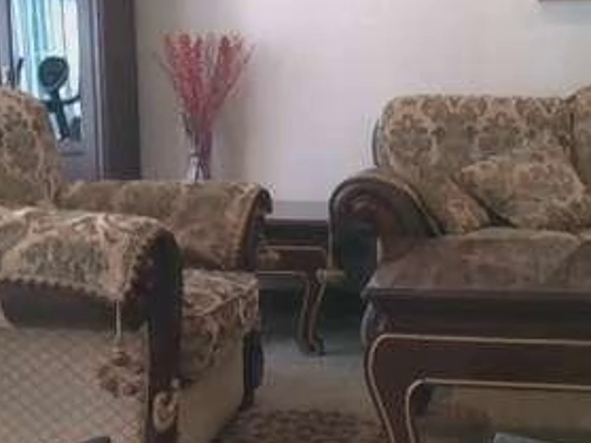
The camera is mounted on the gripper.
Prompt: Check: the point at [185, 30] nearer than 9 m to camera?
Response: yes

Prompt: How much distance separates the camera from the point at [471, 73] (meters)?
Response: about 3.664 m

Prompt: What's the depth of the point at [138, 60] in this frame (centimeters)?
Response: about 390.0 cm

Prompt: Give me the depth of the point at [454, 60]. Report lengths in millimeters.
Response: about 3672 mm

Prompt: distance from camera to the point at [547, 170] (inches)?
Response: about 125.8 in

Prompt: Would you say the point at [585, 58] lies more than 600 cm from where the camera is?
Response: no

